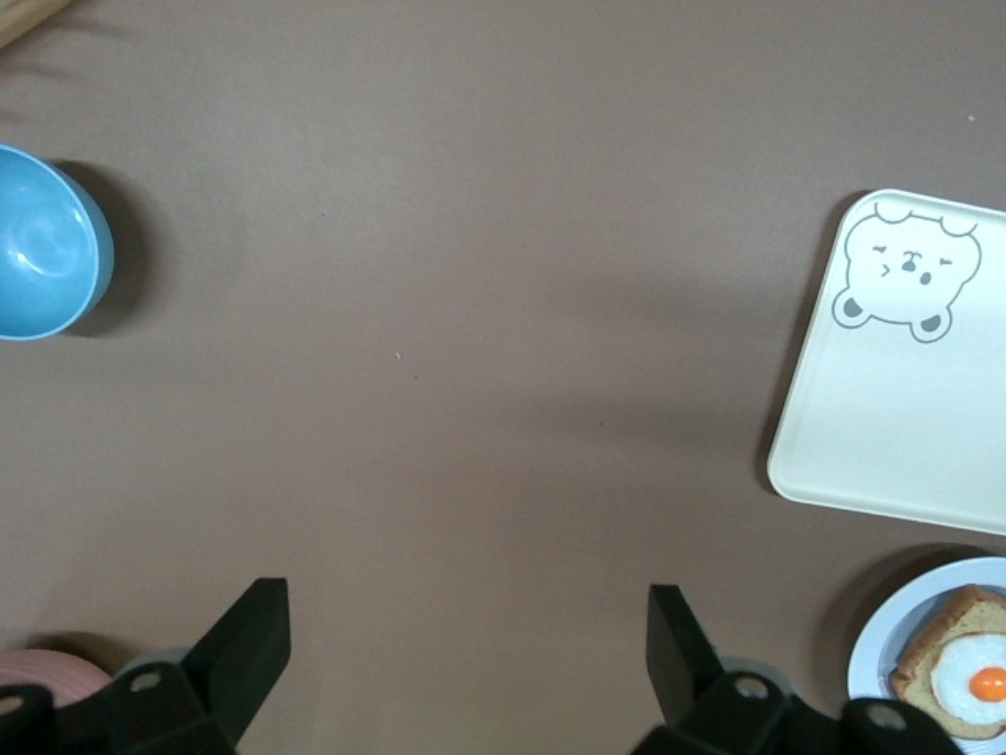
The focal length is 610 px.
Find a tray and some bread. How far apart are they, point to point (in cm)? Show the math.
Tray: pixel (892, 425), depth ~ 52.5 cm
Bread: pixel (976, 609), depth ~ 52.6 cm
Gap in the image plane ~ 17.7 cm
Depth gap = 52.6 - 52.5 = 0.1 cm
Total distance = sqrt(gap in the image plane**2 + depth gap**2) = sqrt(17.7**2 + 0.1**2) = 17.7 cm
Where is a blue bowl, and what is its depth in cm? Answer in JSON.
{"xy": [57, 255], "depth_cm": 46.8}
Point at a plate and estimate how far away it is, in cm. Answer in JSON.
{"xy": [888, 629], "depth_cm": 54.6}
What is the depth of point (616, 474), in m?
0.53
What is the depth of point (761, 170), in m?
0.47
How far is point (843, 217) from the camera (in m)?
0.48
